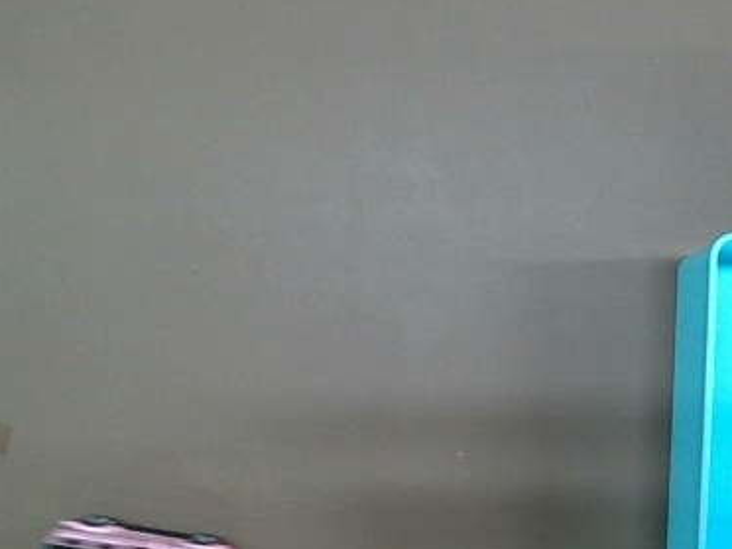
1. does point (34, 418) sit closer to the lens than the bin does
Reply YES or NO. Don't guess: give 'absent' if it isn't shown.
NO
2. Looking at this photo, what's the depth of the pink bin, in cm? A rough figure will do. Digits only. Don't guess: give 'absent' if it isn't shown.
absent
